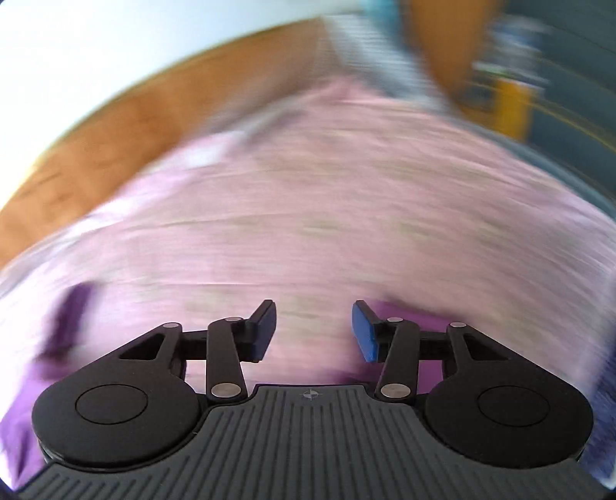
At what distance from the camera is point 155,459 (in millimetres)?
36

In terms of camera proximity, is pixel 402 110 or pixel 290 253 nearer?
pixel 290 253

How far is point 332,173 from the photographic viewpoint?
1.552ft

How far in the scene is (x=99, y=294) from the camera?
40.2cm

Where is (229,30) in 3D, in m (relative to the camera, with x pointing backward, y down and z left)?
(-0.424, -0.437, 0.171)

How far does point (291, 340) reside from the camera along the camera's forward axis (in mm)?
293

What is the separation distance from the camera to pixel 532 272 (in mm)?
271

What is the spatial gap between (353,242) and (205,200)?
0.30 meters

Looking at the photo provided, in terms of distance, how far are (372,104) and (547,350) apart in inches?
23.42

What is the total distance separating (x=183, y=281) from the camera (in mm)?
382

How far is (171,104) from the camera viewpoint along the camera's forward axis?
0.46 metres

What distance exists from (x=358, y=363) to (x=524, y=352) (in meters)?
0.18

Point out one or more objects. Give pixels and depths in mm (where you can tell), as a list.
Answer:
- purple garment (66, 327)
- headboard (116, 131): 418 mm
- sheet (308, 215): 415 mm

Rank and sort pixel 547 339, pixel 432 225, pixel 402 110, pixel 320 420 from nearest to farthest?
pixel 320 420, pixel 547 339, pixel 432 225, pixel 402 110

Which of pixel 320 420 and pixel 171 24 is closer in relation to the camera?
pixel 320 420

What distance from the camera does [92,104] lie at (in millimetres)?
362

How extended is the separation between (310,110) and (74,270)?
0.63 metres

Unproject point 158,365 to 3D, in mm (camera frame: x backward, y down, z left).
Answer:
(-63, 31, 42)
